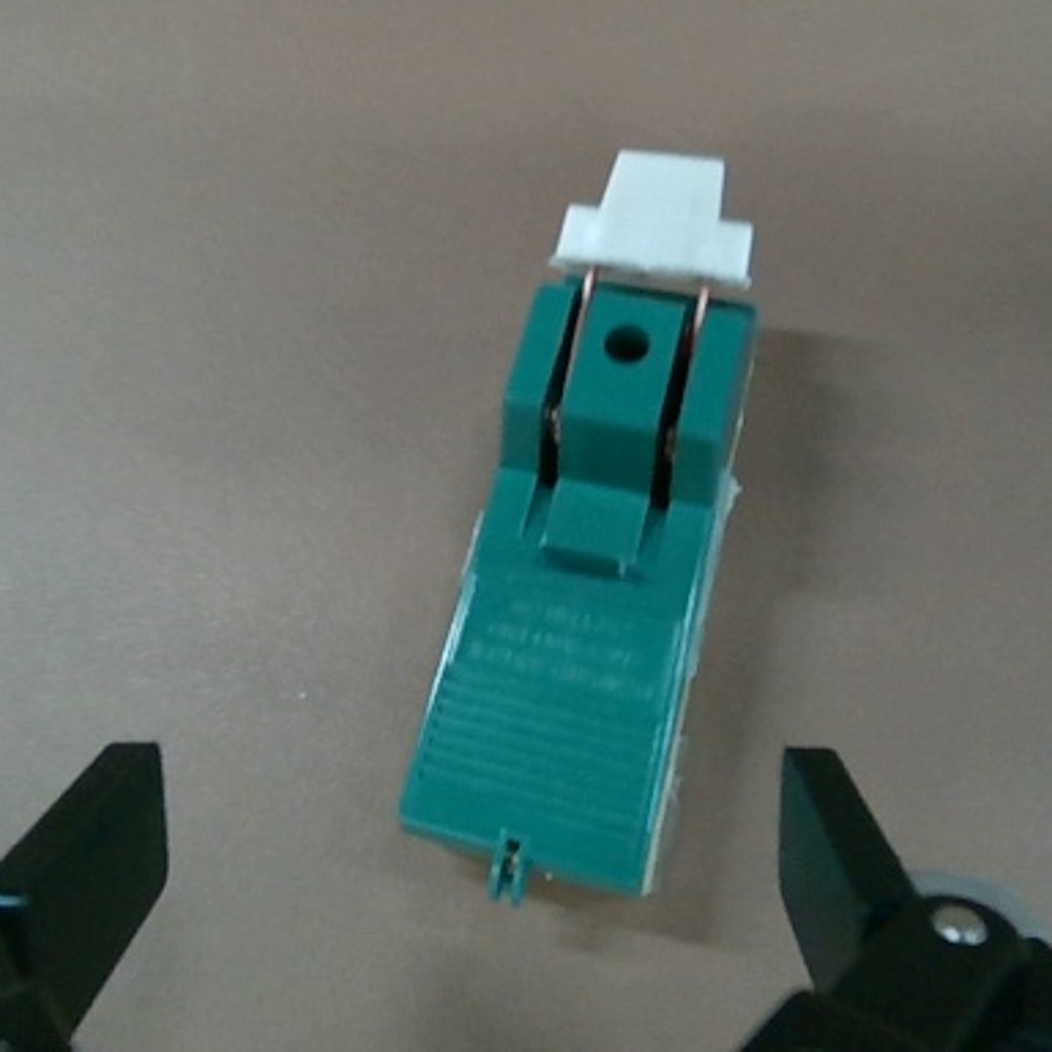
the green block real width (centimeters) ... 4.5
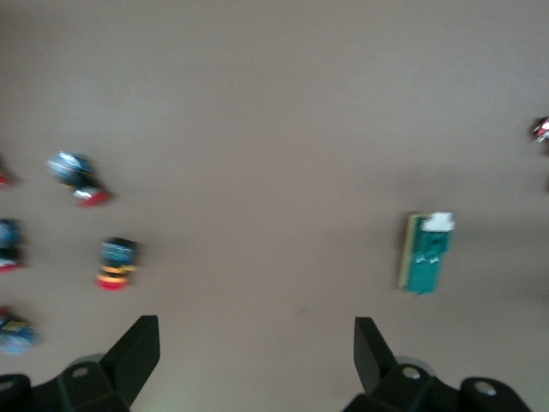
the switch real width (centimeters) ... 5.9
